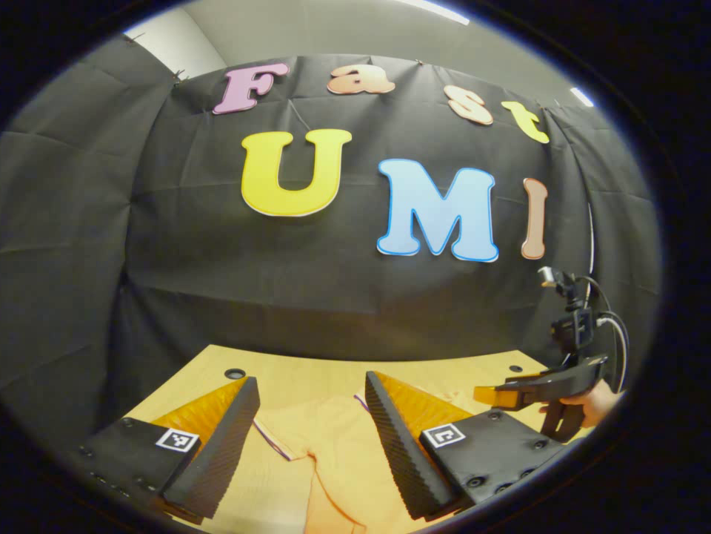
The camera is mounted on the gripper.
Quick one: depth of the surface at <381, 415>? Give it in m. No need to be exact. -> It's roughly 0.10 m from the lens.
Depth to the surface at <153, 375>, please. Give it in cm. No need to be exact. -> Around 61 cm.
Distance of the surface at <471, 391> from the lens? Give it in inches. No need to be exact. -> Roughly 20 in.
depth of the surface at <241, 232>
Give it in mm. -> Roughly 655 mm from the viewpoint.
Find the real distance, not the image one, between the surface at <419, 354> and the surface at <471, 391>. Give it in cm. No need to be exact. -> Straight line: 24 cm.
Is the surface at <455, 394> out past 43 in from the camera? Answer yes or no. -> No.
